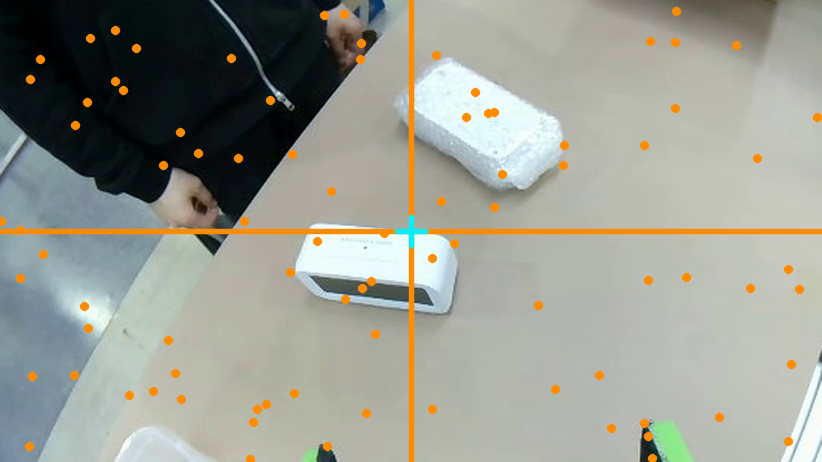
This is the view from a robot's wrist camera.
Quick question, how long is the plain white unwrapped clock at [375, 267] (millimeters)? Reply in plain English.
At its longest, the plain white unwrapped clock at [375, 267] measures roughly 139 mm.
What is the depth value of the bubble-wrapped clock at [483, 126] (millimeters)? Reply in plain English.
The bubble-wrapped clock at [483, 126] lies at roughly 506 mm from the camera.
